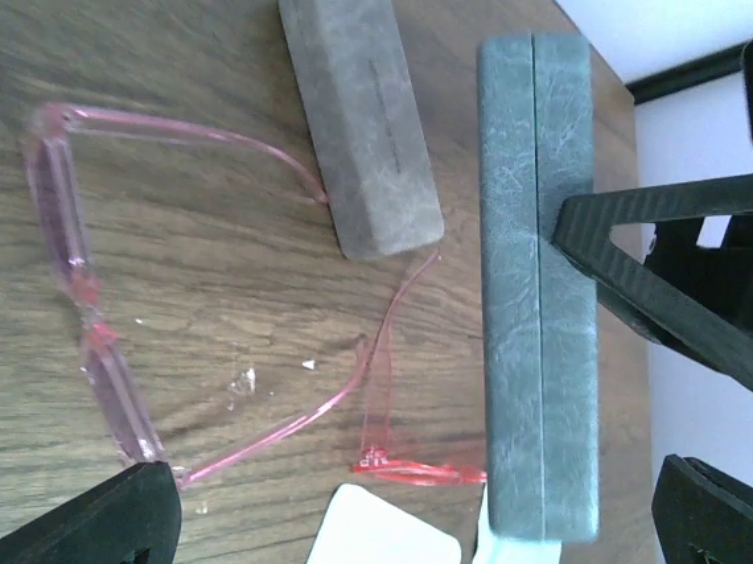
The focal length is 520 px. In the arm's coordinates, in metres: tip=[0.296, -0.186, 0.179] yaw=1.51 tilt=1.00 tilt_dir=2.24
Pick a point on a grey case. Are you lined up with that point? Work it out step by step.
Grey case: at (535, 102)
Going straight down, the gripper lands at: (97, 436)
Offset right in the image ≈ 0.060 m
Offset up in the image ≈ 0.105 m
Image right, in the arm's axes = (cos(yaw), sin(yaw)) = (cos(1.51), sin(1.51)) = (0.061, 0.998)
Image up, in the arm's axes = (-sin(yaw), cos(yaw)) = (-0.998, 0.061)
Move = offset right × image right + offset up × image up = 0.060 × (0.061, 0.998) + 0.105 × (-0.998, 0.061) = (-0.101, 0.066) m
Goal = tip + move = (0.296, -0.186) + (-0.101, 0.066) = (0.195, -0.120) m
Length of the move = √((-0.101)² + 0.066²) = 0.121 m
Lined up (within 0.02 m)? 0.121 ≥ 0.02, so no
